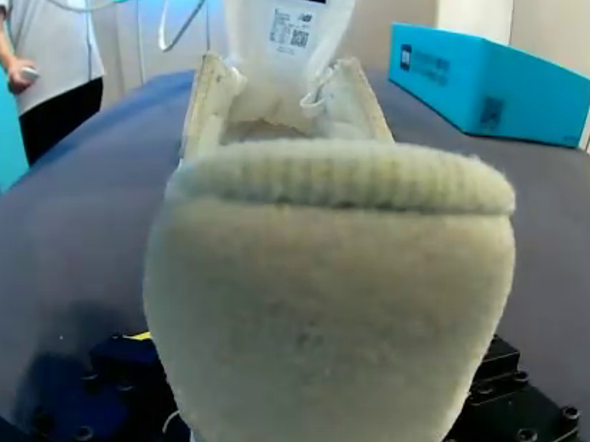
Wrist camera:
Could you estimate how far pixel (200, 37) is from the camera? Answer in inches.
62 in.
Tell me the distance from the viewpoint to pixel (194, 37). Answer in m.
1.57 m.
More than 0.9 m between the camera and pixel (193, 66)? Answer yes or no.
Yes.
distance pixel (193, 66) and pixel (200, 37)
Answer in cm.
20 cm.
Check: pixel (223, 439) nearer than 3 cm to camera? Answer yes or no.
No.
